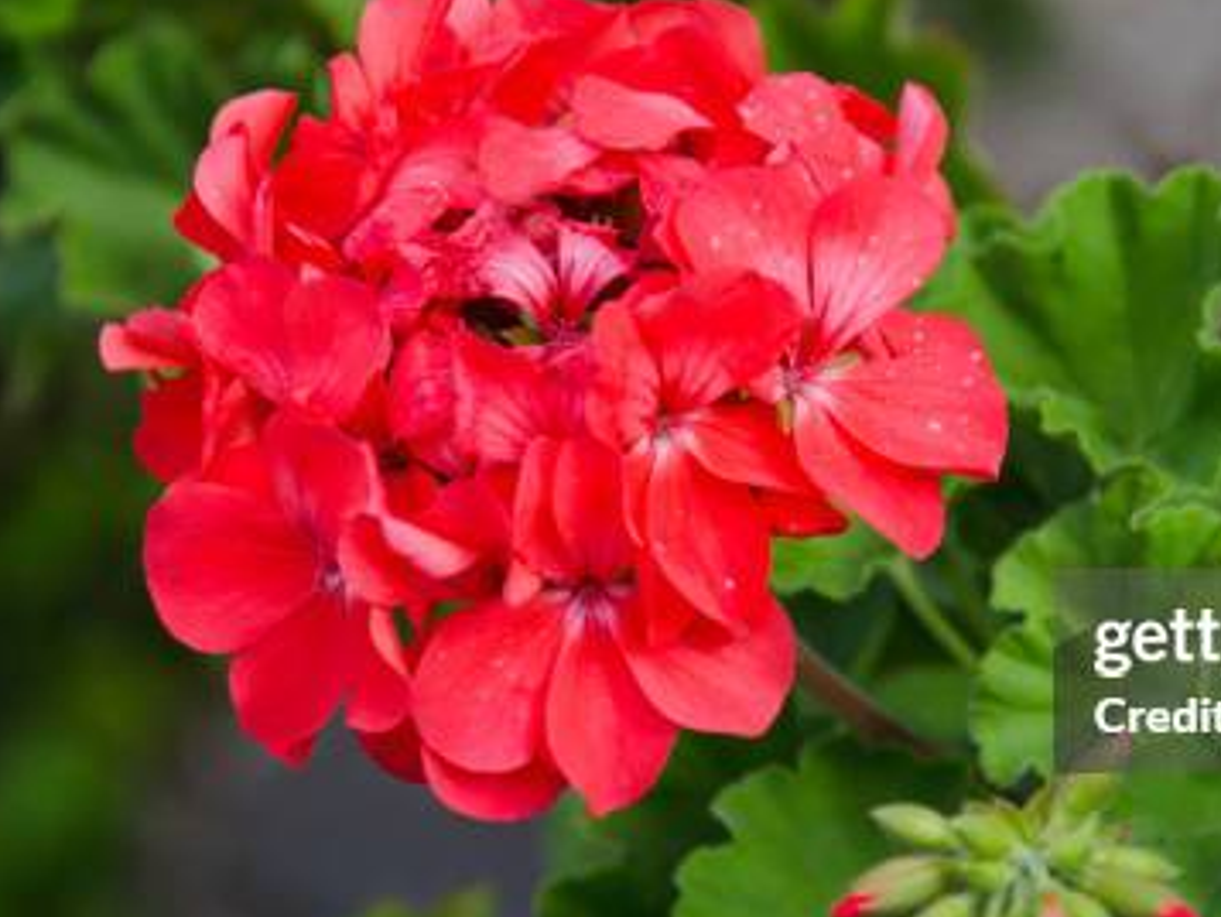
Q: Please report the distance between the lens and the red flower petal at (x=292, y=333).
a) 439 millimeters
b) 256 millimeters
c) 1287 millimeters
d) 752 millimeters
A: a)
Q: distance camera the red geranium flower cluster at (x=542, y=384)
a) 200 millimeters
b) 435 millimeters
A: b)
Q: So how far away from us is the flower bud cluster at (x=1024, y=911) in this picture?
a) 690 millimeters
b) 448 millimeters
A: b)
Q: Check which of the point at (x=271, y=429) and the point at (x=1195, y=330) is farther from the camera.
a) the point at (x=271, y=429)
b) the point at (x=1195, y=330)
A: b)
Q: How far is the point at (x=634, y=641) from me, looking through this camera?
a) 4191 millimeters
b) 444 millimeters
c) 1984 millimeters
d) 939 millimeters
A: b)
